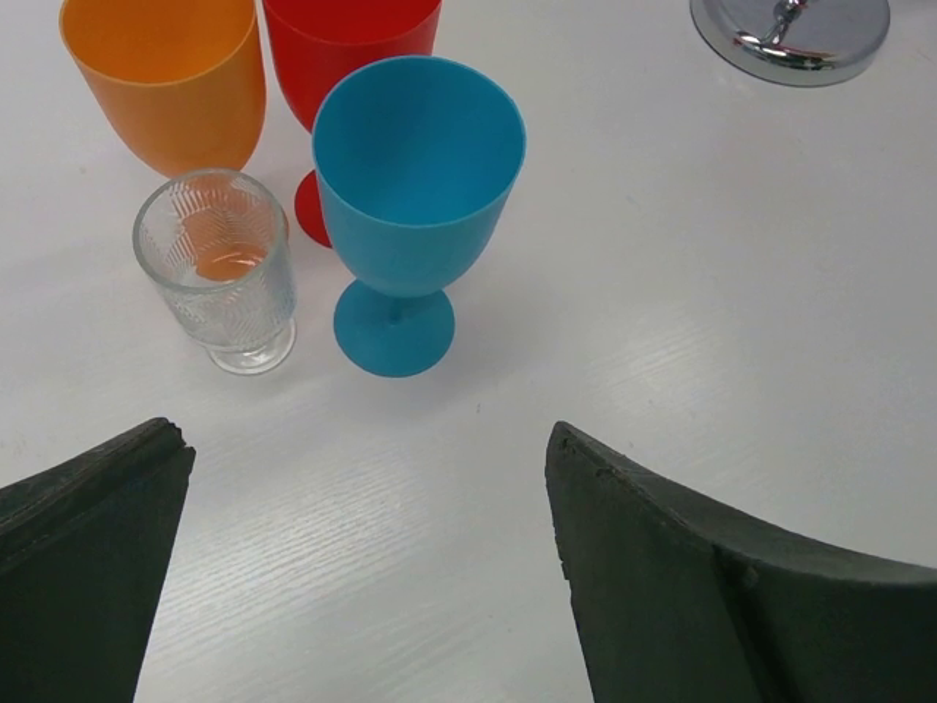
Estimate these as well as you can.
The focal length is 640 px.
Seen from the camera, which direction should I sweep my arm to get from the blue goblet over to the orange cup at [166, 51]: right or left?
left
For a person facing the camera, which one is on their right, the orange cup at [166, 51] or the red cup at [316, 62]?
the orange cup
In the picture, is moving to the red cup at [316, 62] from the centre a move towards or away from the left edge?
towards
